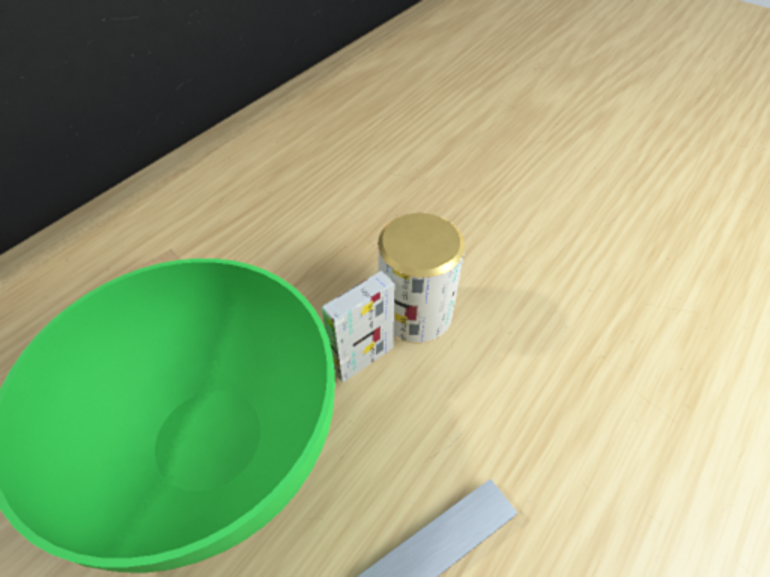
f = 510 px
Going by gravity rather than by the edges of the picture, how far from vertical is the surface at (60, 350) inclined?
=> 6°.
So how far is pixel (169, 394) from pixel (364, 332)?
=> 184 mm.
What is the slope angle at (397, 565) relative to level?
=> 0°.
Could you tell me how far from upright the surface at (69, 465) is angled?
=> 39°.
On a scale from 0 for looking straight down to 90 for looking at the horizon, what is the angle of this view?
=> 38°.
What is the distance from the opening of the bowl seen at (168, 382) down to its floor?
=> 102 mm.
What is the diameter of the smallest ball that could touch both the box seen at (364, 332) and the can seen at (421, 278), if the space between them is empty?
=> 6 mm.
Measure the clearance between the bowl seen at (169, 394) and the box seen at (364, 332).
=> 7 mm.
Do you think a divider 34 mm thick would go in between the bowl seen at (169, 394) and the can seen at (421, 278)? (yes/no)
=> Yes.
